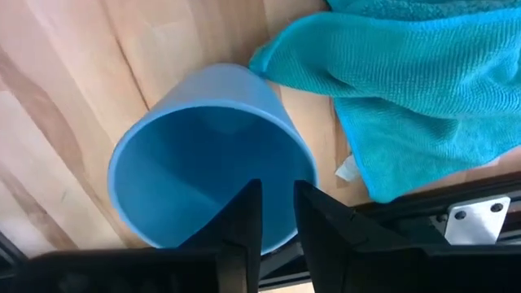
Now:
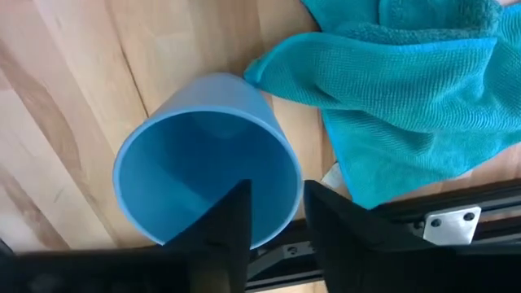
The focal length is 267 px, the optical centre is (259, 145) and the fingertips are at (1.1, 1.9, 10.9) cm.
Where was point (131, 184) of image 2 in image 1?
[127, 187]
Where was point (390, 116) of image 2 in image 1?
[411, 102]
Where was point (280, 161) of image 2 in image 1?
[292, 155]
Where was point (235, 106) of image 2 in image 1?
[240, 99]
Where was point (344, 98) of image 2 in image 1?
[360, 84]
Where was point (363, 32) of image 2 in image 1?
[380, 8]
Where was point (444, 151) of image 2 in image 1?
[470, 138]
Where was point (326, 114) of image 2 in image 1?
[340, 103]
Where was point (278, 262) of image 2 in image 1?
[295, 258]
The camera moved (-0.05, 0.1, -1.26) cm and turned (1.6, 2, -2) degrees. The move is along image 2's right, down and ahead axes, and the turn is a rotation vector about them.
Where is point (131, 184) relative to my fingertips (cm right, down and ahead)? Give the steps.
Match in image 1: (127, 187)
Lens distortion: small
Without the rotation = (127, 187) rotated by (-1.6, -2, 2) degrees = (113, 191)
Parallax in x = 113 - 131 = -18 px
Pixels from centre = 113 - 259 = -146 px
Depth = (focal length · move right - pixels from centre · move ahead) / parallax = (267 · (-0.05) - (-146) · (-1.26)) / (-18) = (-13.35 - 183.96) / (-18) = -197.31 / (-18) = 11.0 cm
Right of the camera = (x - centre x) · depth / focal length = (131 - 259) · 11.0 / 267 = -5.3 cm
Down from the camera = (y - centre y) · depth / focal length = (184 - 145) · 11.0 / 267 = 1.6 cm
From the fingertips = (right, down, depth) - fingertips = (-5.3, 1.6, 11.0) - (1.1, 1.9, 10.9) = (-6.4, -0.3, 0.1) cm
Between the fingers? no
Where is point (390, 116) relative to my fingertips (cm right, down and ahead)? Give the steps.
Match in image 1: (411, 102)
Lens distortion: small
Without the rotation = (411, 102) rotated by (-1.6, -2, 2) degrees = (400, 115)
Parallax in x = 400 - 390 = 10 px
Pixels from centre = 400 - 259 = 141 px
Depth = (focal length · move right - pixels from centre · move ahead) / parallax = (267 · (-0.05) - 141 · (-1.26)) / 10 = (-13.35 - (-177.66)) / 10 = 164.31 / 10 = 16.4 cm
Right of the camera = (x - centre x) · depth / focal length = (390 - 259) · 16.4 / 267 = 8.0 cm
Down from the camera = (y - centre y) · depth / focal length = (116 - 145) · 16.4 / 267 = -1.8 cm
From the fingertips = (right, down, depth) - fingertips = (8.0, -1.8, 16.4) - (1.1, 1.9, 10.9) = (6.9, -3.7, 5.5) cm
Between the fingers? no
